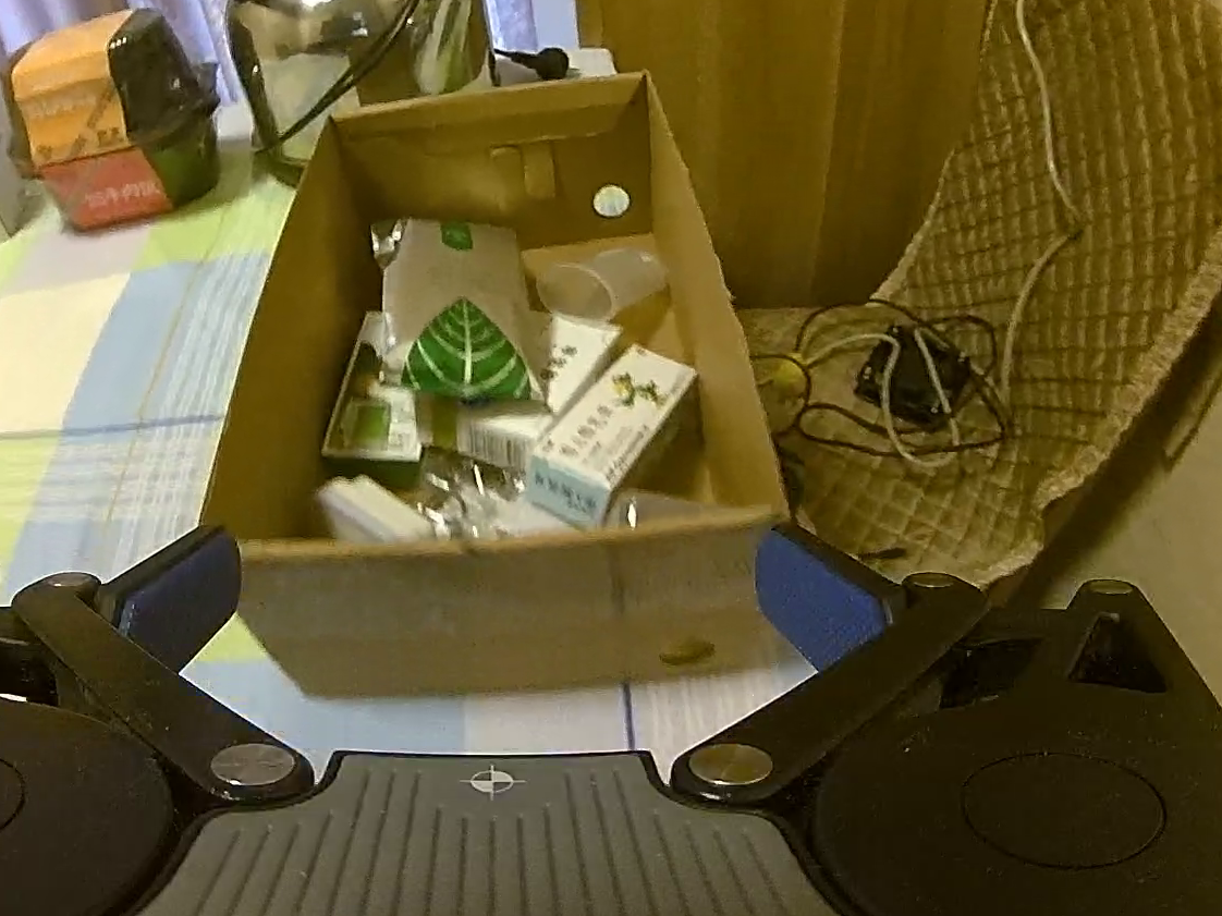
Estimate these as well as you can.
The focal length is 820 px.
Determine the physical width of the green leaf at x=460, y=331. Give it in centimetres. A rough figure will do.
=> Somewhere near 5 cm.
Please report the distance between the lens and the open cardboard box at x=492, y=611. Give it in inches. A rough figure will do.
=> About 12 in from the camera.
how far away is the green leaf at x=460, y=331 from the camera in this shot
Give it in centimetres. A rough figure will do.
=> That's 42 cm.
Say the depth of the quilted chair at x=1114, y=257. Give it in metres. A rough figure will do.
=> Estimated at 0.55 m.
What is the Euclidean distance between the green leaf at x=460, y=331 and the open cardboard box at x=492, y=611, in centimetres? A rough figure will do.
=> Roughly 16 cm.
